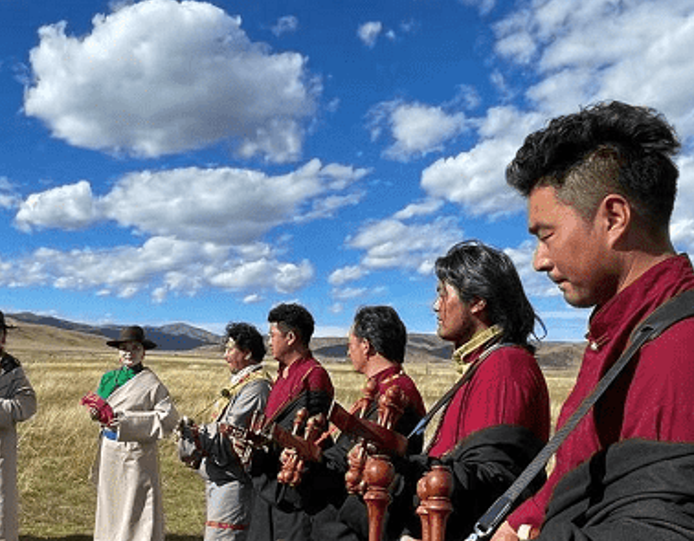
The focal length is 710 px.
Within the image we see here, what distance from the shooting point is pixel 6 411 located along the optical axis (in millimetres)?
7796

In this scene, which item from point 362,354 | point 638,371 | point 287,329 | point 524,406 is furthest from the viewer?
point 287,329

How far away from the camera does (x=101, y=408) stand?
6.94 meters

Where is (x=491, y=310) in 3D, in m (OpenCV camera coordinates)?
(0.64, 0.19, 3.23)

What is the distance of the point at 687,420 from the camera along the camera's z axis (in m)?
1.24

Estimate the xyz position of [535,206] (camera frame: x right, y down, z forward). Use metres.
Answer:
(0.43, -0.14, 1.70)

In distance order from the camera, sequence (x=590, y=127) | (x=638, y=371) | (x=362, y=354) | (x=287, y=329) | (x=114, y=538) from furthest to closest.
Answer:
(x=114, y=538)
(x=287, y=329)
(x=362, y=354)
(x=590, y=127)
(x=638, y=371)

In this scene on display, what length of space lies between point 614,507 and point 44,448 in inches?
537

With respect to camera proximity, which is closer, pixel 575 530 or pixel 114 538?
pixel 575 530

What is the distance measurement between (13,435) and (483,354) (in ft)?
22.7

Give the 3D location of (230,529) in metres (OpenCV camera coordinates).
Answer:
(-1.04, 2.32, 6.11)

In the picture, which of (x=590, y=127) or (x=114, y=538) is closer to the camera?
(x=590, y=127)

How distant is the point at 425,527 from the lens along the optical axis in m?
0.98

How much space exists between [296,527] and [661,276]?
4038mm

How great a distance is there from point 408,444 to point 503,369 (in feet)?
2.30

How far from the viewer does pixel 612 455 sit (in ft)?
4.28

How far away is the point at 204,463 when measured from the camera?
619cm

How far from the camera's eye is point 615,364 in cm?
142

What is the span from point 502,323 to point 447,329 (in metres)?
0.25

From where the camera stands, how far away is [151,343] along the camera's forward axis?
758 cm

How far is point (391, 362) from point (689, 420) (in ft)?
10.9

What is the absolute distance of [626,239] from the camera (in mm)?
1592

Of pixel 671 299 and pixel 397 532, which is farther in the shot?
pixel 397 532
